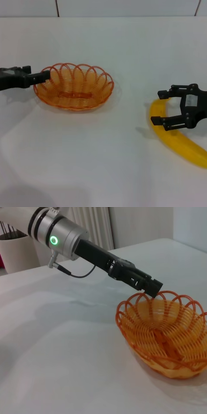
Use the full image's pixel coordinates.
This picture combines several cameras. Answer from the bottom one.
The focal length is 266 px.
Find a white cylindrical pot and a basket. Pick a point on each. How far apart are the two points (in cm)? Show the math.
White cylindrical pot: pixel (17, 252), depth ≈ 195.6 cm
Basket: pixel (170, 335), depth ≈ 40.7 cm
Difference across the image ≈ 95.2 cm
Depth difference = 195.6 - 40.7 = 154.9 cm
Distance = √(difference across the image² + depth difference²) = √(95.2² + 154.9²) = 181.8 cm
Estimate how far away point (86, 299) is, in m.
0.56
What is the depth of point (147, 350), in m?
0.38
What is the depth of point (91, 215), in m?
2.17
